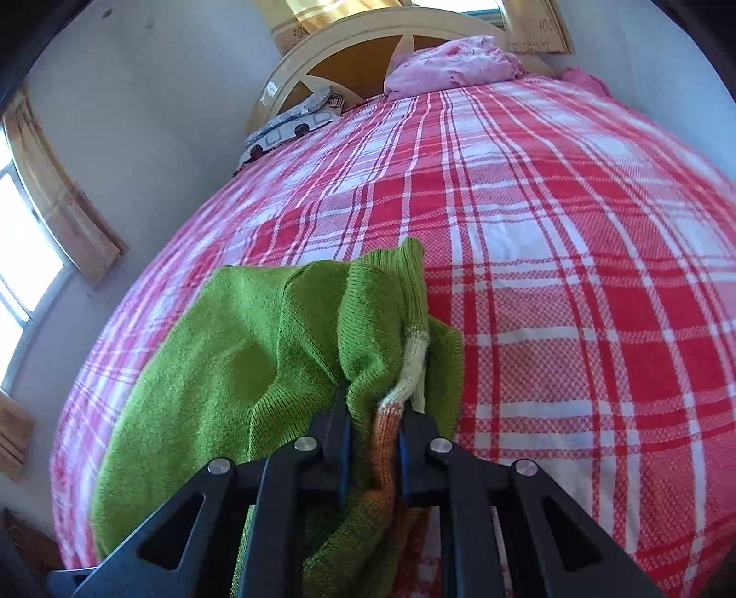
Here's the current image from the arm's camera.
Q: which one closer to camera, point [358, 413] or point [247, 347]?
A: Pretty sure it's point [358, 413].
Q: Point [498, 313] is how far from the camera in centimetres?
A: It's about 13.1 centimeters away.
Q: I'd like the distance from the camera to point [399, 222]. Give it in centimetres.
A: Roughly 22.3 centimeters.
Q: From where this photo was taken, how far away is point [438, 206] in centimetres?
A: Somewhere near 21.6 centimeters.
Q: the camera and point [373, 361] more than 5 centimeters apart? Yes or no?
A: Yes.
